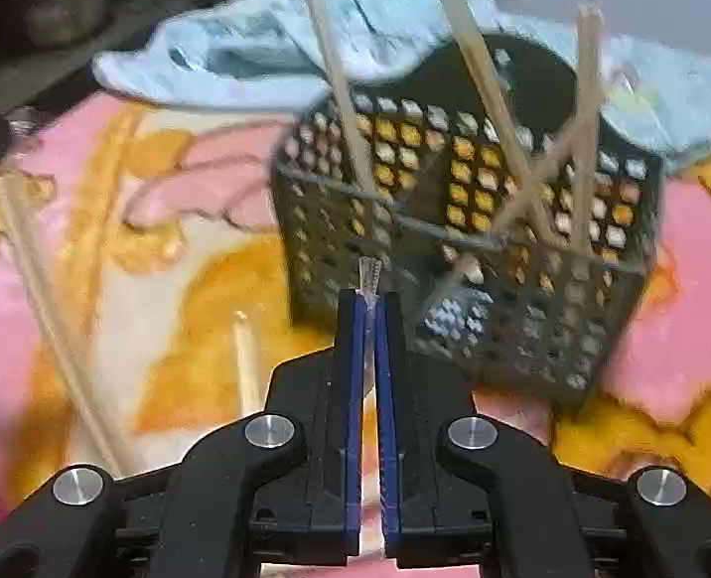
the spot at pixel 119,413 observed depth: 30.5 centimeters
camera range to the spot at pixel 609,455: 28.1 centimeters
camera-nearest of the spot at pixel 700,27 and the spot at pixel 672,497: the spot at pixel 672,497
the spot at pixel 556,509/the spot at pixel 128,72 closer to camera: the spot at pixel 556,509
